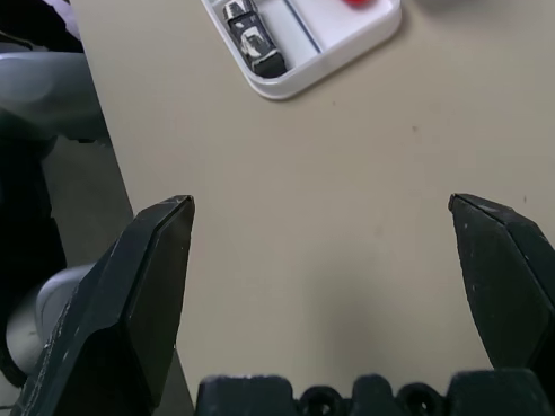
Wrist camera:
distance camera the point at (114,329)
(in centimetres)
Answer: Roughly 7.6 centimetres from the viewpoint.
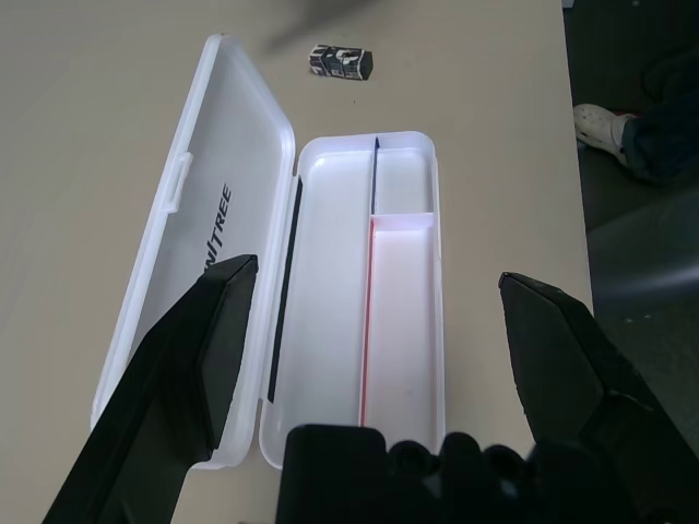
distance camera the point at (178,96)
(in centimetres)
Answer: Roughly 35.0 centimetres from the viewpoint.
